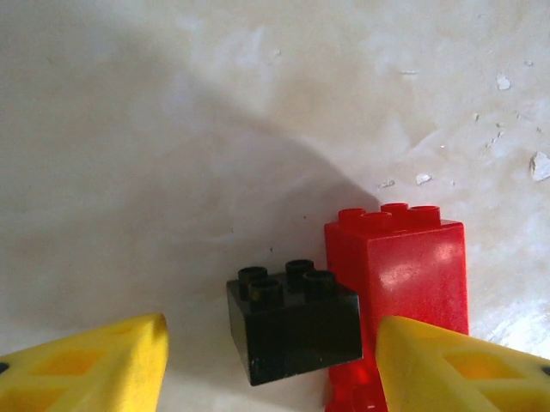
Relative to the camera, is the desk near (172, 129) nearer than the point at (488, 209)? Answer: yes
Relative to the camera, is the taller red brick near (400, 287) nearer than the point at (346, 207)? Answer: yes
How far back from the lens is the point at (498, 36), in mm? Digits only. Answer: 136
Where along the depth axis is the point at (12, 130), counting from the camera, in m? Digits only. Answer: 0.09
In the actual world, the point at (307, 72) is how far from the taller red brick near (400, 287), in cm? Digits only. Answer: 8
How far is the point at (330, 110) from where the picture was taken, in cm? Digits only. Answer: 12
